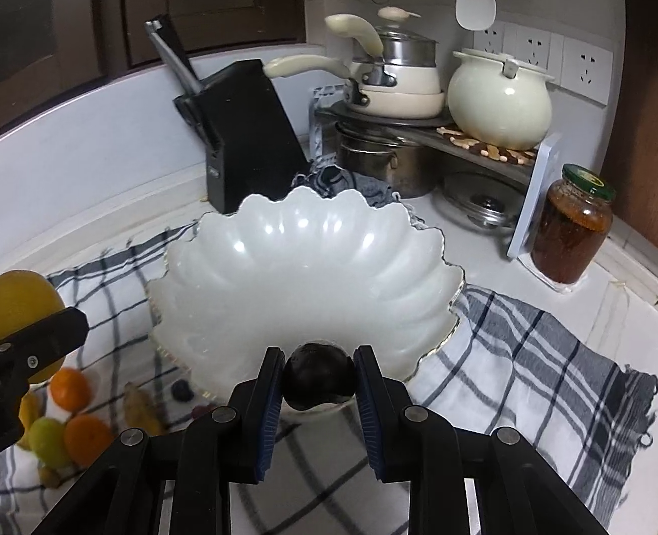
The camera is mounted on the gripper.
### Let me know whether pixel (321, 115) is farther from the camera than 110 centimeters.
No

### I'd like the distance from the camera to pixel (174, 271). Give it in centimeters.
28.4

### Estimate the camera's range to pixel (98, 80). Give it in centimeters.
32.6

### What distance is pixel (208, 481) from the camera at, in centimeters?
4.8

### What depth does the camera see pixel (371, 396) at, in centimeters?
8.5

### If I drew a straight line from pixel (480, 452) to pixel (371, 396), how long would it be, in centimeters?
3.6

